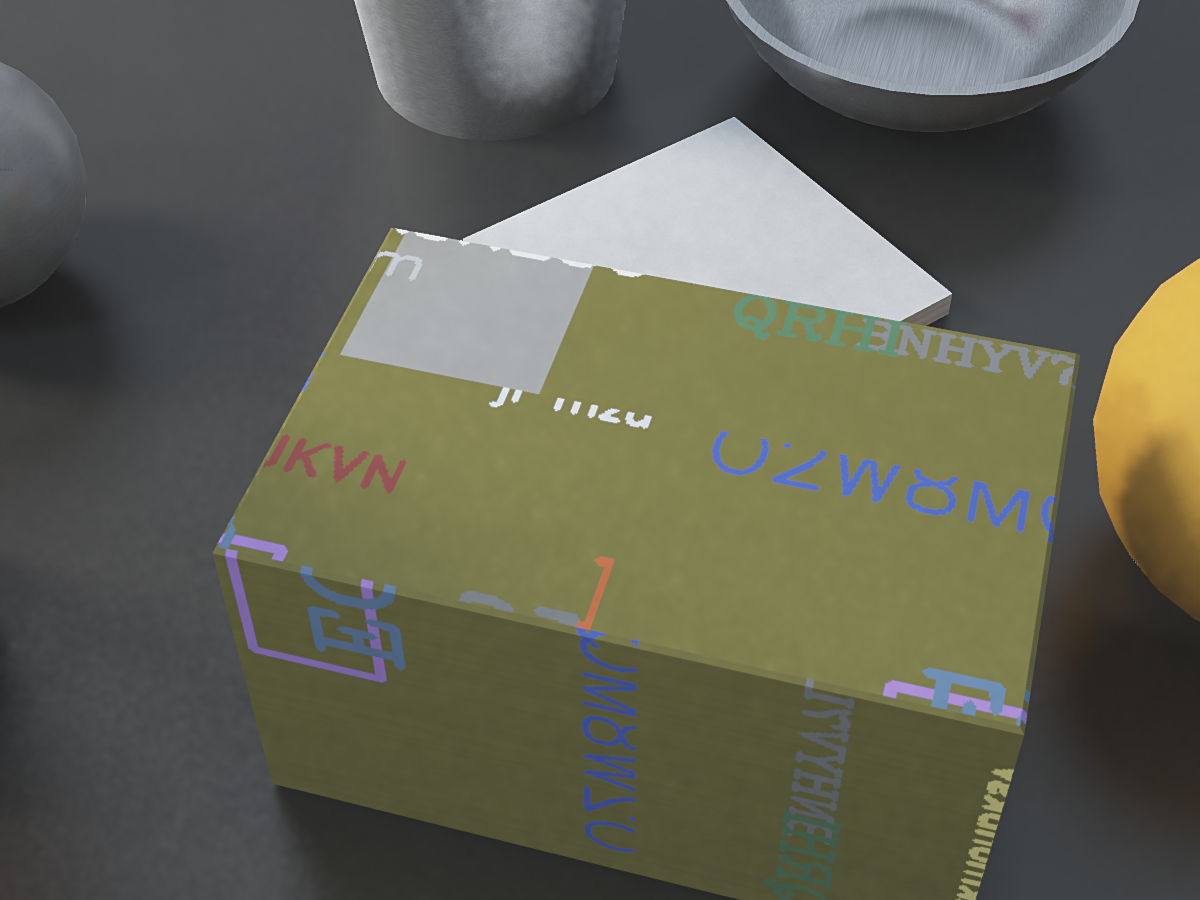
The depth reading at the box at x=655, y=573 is 0.269 m.
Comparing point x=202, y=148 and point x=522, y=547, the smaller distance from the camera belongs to point x=522, y=547.
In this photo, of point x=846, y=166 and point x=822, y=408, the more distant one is point x=846, y=166.
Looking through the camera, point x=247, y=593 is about 0.278 m away.
